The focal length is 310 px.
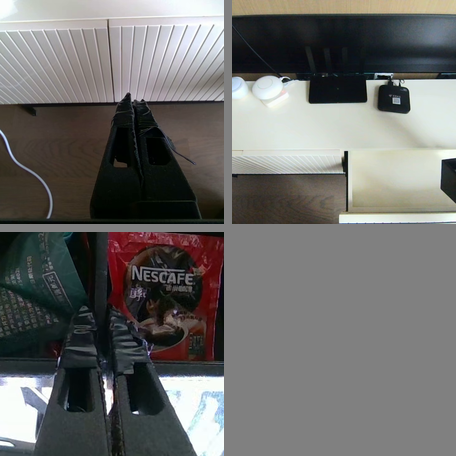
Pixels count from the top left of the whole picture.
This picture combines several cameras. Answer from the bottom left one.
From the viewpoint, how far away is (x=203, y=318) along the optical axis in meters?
0.199

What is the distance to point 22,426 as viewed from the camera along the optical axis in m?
0.547

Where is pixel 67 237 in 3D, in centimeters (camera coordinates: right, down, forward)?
(-2.4, -5.6, 15.9)

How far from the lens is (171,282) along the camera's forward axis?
195mm

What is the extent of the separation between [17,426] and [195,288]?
17.79 inches

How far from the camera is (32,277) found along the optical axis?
6.40 inches

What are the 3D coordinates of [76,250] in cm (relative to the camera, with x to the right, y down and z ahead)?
(-2.0, -5.2, 16.8)

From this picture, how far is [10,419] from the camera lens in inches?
21.23

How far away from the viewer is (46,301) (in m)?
0.165

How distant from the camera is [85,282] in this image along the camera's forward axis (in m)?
0.168

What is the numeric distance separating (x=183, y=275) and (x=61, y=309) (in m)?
0.081

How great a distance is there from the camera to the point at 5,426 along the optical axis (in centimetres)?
54.6

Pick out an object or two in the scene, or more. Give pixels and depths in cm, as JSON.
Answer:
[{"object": "red Nescafe sachet", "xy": [167, 288], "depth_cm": 19.4}, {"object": "green packet", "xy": [30, 288], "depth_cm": 16.5}]
